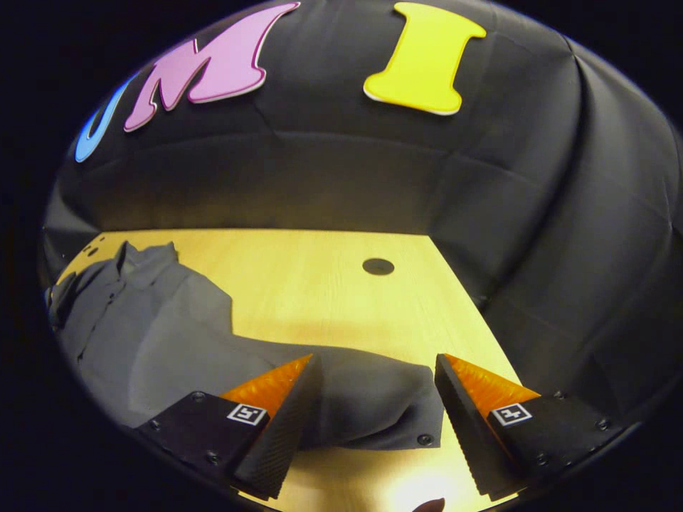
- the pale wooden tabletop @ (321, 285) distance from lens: 33.3 cm
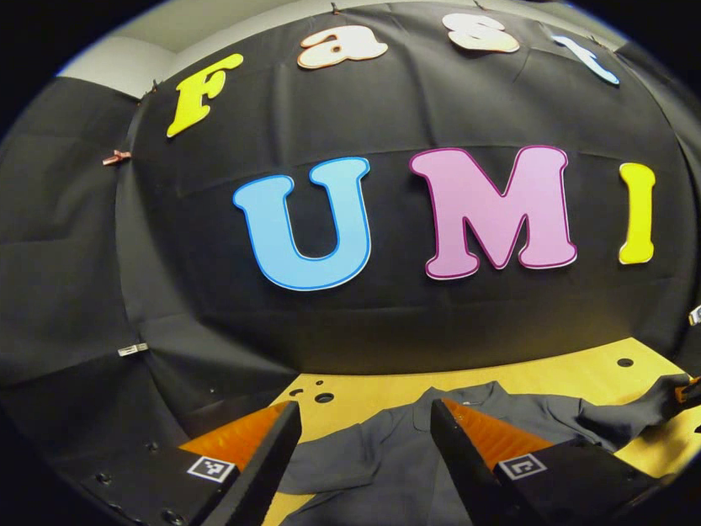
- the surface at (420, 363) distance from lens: 64.5 cm
